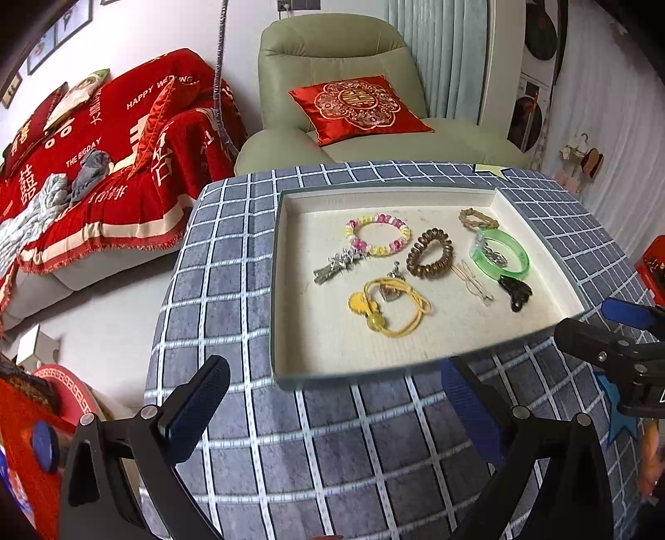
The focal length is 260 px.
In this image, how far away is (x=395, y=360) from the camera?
0.586ft

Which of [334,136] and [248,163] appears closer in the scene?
[248,163]

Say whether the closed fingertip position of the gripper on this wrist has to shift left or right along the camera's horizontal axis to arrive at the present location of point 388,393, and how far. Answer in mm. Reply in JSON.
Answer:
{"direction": "right", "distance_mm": 38}

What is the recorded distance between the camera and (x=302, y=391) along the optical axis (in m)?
0.168

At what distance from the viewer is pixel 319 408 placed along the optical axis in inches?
6.31

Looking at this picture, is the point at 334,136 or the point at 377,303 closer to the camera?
the point at 377,303

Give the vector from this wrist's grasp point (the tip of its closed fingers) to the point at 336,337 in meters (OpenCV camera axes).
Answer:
(0.001, 0.006, 0.061)

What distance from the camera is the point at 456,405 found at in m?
0.088

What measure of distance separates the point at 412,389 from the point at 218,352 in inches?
6.01

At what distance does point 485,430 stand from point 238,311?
0.661 ft

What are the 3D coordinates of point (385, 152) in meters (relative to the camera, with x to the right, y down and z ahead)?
(0.141, -0.367, 0.638)

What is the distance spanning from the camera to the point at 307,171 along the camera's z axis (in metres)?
0.374

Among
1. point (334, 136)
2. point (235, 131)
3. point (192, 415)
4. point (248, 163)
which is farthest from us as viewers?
point (235, 131)

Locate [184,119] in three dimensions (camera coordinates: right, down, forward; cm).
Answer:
(-45.2, -49.4, 54.9)

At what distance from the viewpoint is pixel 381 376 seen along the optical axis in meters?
0.158

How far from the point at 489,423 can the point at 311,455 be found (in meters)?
0.121

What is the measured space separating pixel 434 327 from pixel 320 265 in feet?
0.377

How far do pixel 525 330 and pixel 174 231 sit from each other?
89.1cm

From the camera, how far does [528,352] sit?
6.82 inches

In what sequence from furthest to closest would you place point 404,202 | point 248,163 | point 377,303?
point 248,163 → point 404,202 → point 377,303

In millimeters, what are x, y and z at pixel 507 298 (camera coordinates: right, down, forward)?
(166, 13, 207)

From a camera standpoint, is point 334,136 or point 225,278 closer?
point 225,278

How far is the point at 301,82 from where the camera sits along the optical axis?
2.687ft

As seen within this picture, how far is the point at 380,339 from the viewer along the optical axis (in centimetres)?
18.9

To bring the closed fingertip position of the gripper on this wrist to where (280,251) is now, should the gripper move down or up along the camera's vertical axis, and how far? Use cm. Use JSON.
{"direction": "up", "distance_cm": 6.4}

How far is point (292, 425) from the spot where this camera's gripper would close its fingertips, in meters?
0.070

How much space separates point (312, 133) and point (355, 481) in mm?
1055
